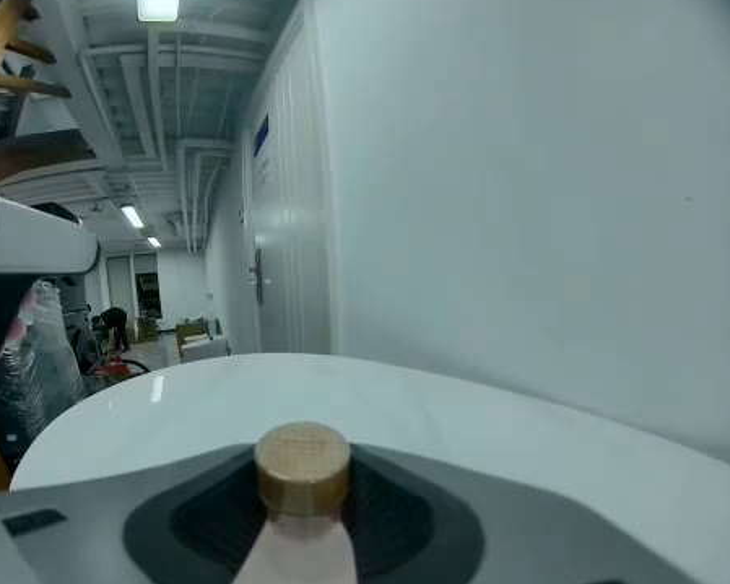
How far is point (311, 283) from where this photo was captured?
0.82 meters

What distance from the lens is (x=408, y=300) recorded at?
0.49 m

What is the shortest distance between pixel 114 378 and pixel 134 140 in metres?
2.17

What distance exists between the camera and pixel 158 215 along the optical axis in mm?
2894

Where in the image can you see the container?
(299, 570)

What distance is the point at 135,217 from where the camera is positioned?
2498 mm

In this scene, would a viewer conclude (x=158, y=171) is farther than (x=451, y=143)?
Yes

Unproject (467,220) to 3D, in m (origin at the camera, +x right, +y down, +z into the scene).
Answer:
(0.161, -0.112, 0.387)

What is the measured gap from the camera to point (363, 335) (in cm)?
61.4

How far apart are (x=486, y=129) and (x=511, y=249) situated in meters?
0.18

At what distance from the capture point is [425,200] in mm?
446

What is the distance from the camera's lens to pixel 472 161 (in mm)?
367

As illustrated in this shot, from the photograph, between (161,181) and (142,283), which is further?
(142,283)

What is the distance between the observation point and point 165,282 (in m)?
3.25

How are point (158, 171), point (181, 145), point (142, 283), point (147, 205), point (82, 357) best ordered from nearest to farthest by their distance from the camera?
1. point (82, 357)
2. point (181, 145)
3. point (158, 171)
4. point (147, 205)
5. point (142, 283)

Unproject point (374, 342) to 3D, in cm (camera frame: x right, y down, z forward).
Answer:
(2.5, 11.8, 57.9)

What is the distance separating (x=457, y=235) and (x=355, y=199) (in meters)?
0.29

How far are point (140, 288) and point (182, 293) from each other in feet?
2.56
